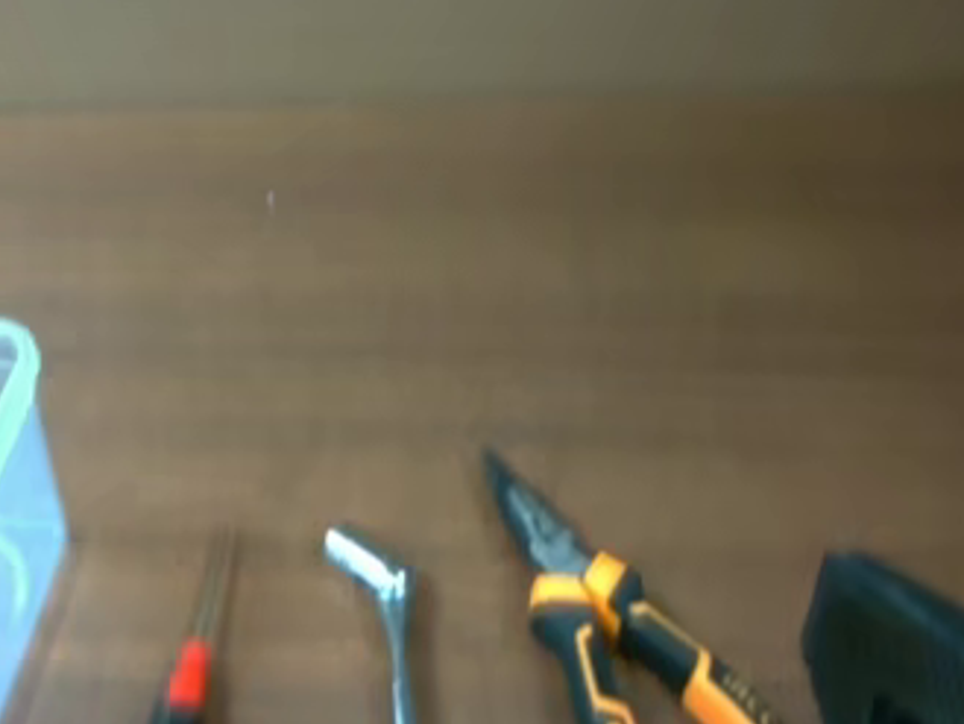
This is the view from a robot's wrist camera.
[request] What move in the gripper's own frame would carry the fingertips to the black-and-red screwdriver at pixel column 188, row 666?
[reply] 5.3 centimeters to the left, 18.2 centimeters down and 15.2 centimeters forward
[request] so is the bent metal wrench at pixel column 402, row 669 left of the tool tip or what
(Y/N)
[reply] N
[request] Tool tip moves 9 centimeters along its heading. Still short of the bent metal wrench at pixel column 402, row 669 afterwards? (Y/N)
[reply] Y
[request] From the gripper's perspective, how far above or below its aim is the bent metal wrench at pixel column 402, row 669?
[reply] 18.7 centimeters down
